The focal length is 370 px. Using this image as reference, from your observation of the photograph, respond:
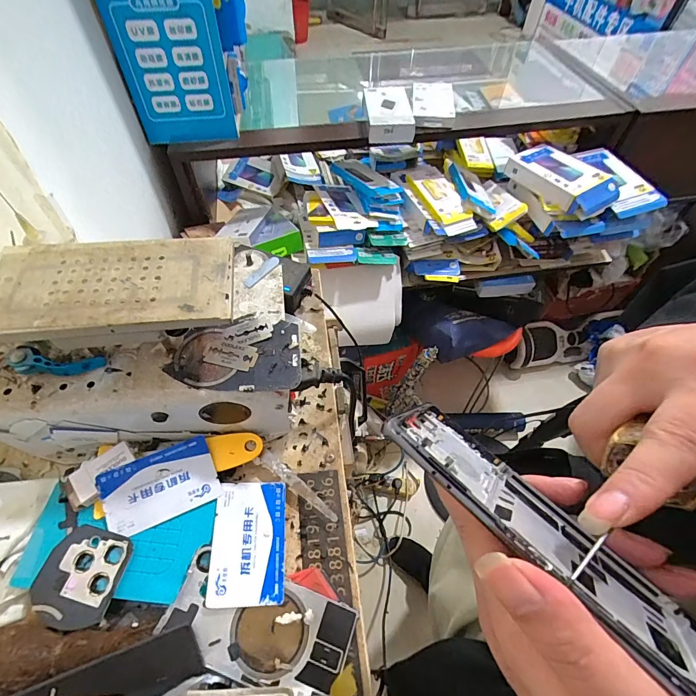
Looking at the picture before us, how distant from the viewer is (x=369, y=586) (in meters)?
1.136

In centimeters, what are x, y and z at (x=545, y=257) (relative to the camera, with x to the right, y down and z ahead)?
(57.3, -26.1, 113.4)

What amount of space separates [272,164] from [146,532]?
115.6cm

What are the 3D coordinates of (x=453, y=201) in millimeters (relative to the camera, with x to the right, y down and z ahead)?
(279, -389, 1036)

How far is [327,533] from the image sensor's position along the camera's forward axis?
289 mm

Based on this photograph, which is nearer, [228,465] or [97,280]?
[97,280]

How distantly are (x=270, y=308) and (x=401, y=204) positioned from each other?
2.697 ft

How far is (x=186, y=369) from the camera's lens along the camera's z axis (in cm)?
27.6

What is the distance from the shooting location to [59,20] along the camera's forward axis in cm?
60.1

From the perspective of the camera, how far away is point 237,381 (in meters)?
0.272

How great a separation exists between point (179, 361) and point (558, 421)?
0.943m

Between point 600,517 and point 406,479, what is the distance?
1249mm

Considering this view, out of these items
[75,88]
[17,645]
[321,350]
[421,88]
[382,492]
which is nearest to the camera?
[17,645]

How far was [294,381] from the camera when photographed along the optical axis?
0.904 feet

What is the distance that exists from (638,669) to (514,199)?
1135 millimetres

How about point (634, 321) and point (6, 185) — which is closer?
point (6, 185)

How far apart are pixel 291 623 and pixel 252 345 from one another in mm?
203

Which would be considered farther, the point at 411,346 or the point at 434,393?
the point at 434,393

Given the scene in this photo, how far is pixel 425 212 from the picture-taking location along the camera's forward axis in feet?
3.424

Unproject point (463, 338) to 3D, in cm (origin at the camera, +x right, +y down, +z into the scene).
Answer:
(34.4, -2.4, 114.1)

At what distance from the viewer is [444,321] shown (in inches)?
45.47

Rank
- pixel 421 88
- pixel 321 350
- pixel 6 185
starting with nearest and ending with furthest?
pixel 321 350, pixel 6 185, pixel 421 88

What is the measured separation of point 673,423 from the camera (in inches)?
6.27
